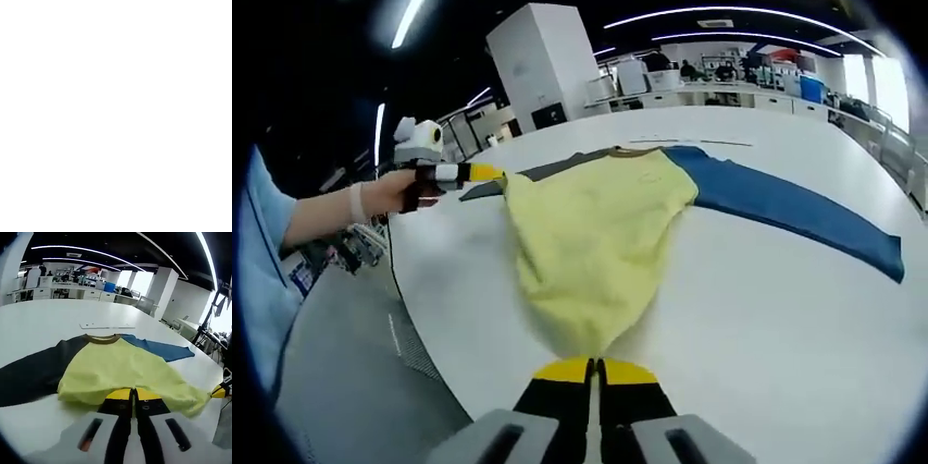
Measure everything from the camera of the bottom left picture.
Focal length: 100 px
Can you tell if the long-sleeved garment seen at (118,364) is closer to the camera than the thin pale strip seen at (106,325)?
Yes
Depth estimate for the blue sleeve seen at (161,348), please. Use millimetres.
419 millimetres
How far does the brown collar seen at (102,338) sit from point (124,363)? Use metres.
0.133 metres
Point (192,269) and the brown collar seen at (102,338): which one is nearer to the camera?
The brown collar seen at (102,338)
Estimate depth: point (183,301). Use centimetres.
362.6 centimetres
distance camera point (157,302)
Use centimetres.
359.1 centimetres
